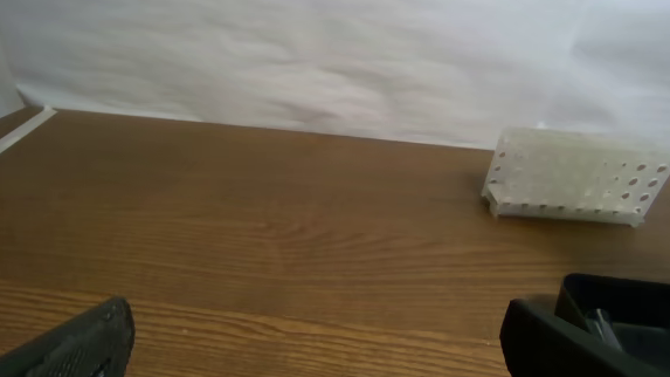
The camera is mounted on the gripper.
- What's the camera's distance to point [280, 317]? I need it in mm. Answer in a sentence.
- The range from the camera to point [280, 317] is 309 millimeters.
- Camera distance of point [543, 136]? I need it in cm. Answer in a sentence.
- The z-distance from the camera to point [543, 136] is 45.6 centimeters.
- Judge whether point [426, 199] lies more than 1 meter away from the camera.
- No
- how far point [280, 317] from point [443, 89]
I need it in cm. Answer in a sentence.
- From point [280, 317] to point [443, 89] it is 43.8 centimeters.
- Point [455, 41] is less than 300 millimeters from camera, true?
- No
